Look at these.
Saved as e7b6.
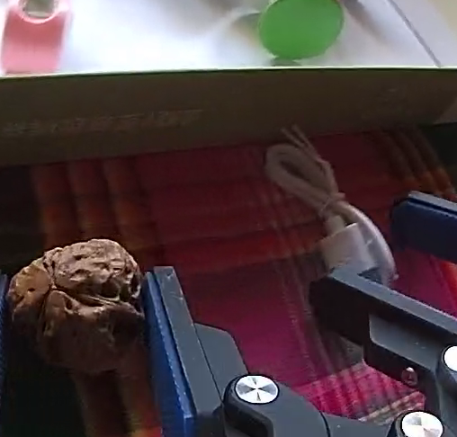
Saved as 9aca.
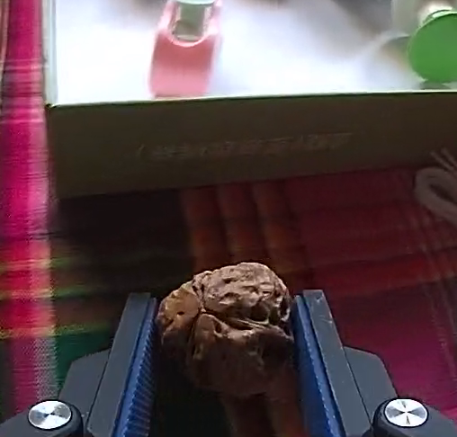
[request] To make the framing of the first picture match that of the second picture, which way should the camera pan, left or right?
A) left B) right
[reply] A
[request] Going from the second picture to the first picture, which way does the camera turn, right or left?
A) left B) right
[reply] B
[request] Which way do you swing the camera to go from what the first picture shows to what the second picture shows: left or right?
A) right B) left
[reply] B
